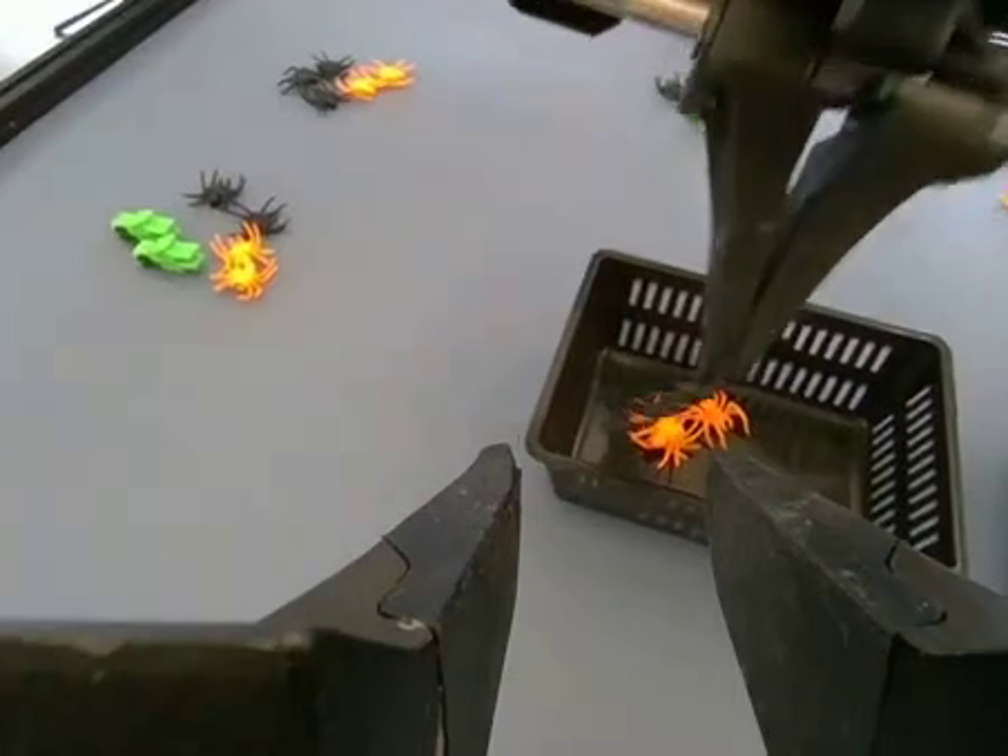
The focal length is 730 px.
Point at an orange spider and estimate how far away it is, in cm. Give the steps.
Position in the image: (665, 433)
Opposite edges: (646, 415), (687, 459)
Apparent size = √((687 − 646)² + (459 − 415)²) = 60 px
True size ≈ 2.6 cm
Distance from the camera = focal length × true size ÷ apparent size = 730 × 2.6 ÷ 60 = 31.6 cm
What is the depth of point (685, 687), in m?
0.258
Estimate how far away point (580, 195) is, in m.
0.429
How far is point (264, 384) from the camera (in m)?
0.327
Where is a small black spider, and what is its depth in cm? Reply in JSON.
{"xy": [219, 190], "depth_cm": 40.5}
